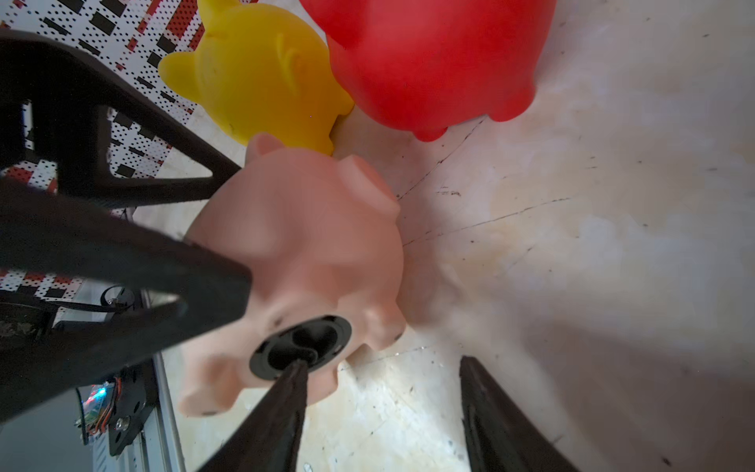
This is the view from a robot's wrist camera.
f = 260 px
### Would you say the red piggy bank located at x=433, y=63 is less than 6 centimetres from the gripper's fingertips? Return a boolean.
false

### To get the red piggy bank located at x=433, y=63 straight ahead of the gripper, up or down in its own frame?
up

